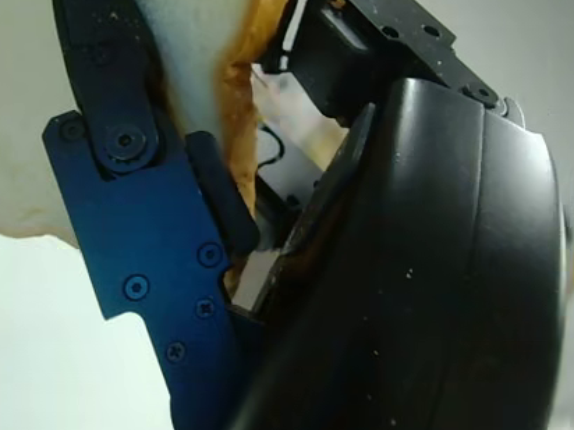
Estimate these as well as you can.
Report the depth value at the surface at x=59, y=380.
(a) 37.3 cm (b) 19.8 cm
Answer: a
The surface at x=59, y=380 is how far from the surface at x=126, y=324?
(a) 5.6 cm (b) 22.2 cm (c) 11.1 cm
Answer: c
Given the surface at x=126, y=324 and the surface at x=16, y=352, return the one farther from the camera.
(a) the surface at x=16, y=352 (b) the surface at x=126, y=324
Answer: b
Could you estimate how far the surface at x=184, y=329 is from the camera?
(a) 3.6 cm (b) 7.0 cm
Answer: b
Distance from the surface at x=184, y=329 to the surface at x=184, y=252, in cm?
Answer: 1.2 cm
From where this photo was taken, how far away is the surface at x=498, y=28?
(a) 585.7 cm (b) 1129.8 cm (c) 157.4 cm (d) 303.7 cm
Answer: d
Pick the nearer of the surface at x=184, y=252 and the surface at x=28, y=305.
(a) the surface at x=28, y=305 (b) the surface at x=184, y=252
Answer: b
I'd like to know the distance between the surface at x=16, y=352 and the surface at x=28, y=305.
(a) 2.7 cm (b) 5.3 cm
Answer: b
